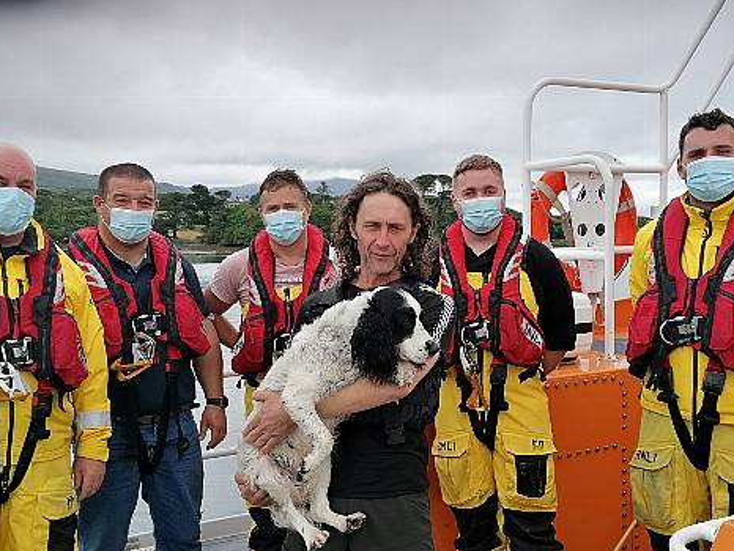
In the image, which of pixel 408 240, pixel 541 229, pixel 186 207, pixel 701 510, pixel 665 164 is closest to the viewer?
pixel 408 240

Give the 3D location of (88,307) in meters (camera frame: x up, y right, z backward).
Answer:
(-0.09, -0.76, -2.34)

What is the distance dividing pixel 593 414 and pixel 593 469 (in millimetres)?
211

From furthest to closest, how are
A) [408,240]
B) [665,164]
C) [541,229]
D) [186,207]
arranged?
[541,229]
[665,164]
[186,207]
[408,240]

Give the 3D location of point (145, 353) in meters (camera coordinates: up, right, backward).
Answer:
(-0.24, -0.68, -2.63)

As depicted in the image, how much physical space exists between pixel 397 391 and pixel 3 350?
1003 mm

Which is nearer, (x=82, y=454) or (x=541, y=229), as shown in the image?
(x=82, y=454)

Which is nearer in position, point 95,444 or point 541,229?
point 95,444

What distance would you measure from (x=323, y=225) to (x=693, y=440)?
1.47 meters

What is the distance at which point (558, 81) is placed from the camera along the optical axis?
3269 millimetres

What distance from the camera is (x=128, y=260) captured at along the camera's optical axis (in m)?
2.68

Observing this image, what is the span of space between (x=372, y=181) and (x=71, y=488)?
1.15 metres

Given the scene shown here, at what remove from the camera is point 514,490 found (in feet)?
8.38

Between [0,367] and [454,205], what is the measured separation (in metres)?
1.38

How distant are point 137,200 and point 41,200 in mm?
321

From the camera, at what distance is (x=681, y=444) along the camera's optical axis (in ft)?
7.52

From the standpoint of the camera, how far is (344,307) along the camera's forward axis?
183cm

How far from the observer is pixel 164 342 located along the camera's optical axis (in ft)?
8.77

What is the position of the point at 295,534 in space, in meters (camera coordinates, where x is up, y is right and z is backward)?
(-0.57, -0.16, -1.84)

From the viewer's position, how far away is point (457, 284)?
2599 mm

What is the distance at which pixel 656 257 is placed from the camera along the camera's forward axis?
2.38 m

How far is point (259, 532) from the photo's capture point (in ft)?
9.37

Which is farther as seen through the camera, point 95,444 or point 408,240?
point 95,444
